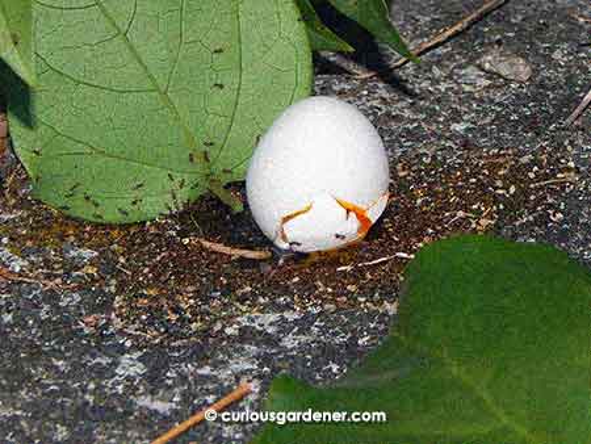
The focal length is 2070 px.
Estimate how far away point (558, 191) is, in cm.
35.6
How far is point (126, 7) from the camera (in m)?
0.339
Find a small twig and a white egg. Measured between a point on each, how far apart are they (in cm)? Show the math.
Small twig: at (234, 250), depth ~ 34.4 cm
White egg: at (318, 176), depth ~ 32.6 cm
Offset in the image plane ~ 1.8 cm
Depth offset = 34.4 - 32.6 = 1.8 cm
Distance = sqrt(offset in the image plane**2 + depth offset**2) = sqrt(1.8**2 + 1.8**2) = 2.5 cm
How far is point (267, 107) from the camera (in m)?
0.352
